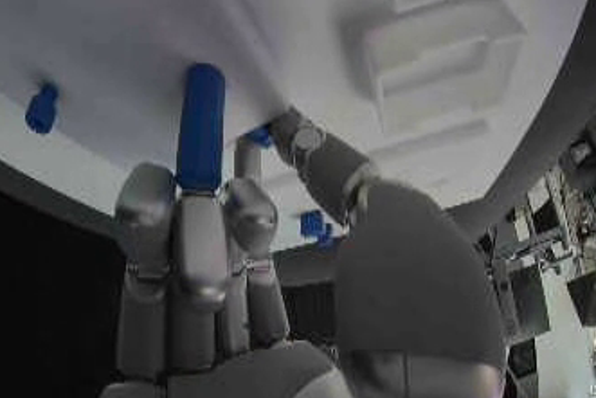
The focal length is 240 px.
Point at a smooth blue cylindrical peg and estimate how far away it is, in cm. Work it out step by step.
Pixel: (202, 126)
Edges: (198, 191), (203, 63)
Apparent size = sqrt((203 - 198)^2 + (191 - 63)^2) = 128 px
True size ≈ 4.3 cm
Depth = focal length * true size / apparent size = 240 * 4.3 / 128 = 8.1 cm
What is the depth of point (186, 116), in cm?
7.9
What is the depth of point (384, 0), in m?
0.080
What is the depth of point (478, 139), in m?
0.139
